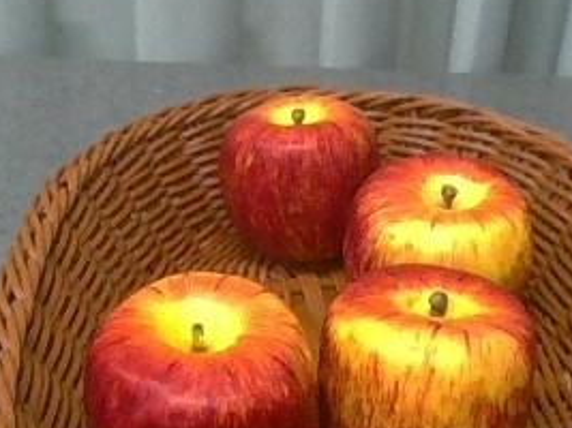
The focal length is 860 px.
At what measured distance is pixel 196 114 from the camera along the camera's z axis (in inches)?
15.81

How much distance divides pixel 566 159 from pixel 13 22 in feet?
1.488

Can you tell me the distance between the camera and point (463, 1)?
643 mm

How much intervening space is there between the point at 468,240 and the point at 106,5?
0.464 meters

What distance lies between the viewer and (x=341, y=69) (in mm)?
667

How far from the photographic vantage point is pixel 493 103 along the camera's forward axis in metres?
0.609

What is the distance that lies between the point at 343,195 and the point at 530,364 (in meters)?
0.120

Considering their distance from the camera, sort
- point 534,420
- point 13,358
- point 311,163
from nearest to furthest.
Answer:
point 13,358
point 534,420
point 311,163

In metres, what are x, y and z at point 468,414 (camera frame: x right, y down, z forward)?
(0.051, 0.056, 0.242)

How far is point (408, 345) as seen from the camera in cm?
24.4

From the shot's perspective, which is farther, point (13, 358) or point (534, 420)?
point (534, 420)

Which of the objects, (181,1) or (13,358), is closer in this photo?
(13,358)

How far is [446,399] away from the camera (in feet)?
0.789

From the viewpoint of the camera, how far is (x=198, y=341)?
9.40 inches

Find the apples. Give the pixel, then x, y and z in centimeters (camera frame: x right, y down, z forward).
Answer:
(427,381), at (3.9, 4.7, 24.1)

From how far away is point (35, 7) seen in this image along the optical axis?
664 millimetres

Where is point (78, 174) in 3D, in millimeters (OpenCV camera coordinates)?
(-84, -16, 344)

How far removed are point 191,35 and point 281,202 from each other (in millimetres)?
340
